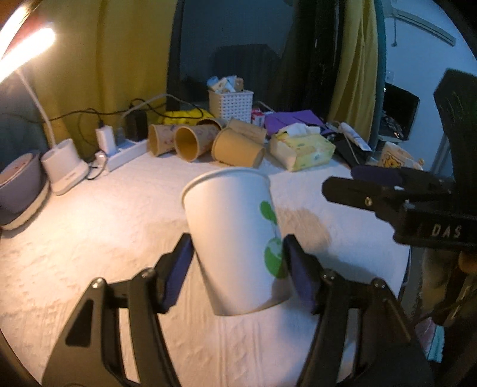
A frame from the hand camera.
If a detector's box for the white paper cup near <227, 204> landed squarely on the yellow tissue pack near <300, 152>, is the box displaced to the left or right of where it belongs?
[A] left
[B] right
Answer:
B
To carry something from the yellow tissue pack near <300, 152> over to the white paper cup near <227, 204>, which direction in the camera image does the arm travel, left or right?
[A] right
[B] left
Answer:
B
